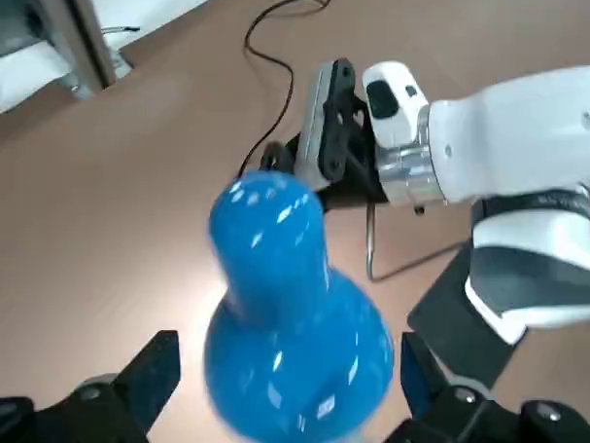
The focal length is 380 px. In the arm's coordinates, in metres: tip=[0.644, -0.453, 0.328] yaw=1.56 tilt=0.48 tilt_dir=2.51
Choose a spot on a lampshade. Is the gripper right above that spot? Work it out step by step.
Lampshade: pixel (292, 317)
Where the gripper would land: (292, 336)
Offset right in the image ≈ -0.002 m
Offset up in the image ≈ 0.008 m
Image right, in the arm's axes = (cos(yaw), sin(yaw)) = (cos(1.56), sin(1.56)) = (0.011, 1.000)
Image up, in the arm's axes = (-sin(yaw), cos(yaw)) = (-1.000, 0.011)
Move = offset right * image right + offset up * image up = -0.002 * (0.011, 1.000) + 0.008 * (-1.000, 0.011) = (-0.008, -0.002) m
Target = tip + move = (0.644, -0.453) + (-0.008, -0.002) = (0.636, -0.455) m
Length of the move = sqrt((-0.008)^2 + (-0.002)^2) = 0.008 m
Lined up (within 0.02 m)? 0.008 < 0.02, so yes
